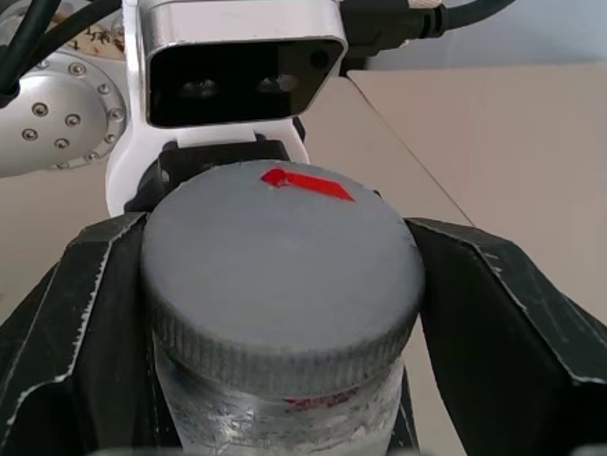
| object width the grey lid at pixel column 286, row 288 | 4.3cm |
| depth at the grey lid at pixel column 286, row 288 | 8.2cm |
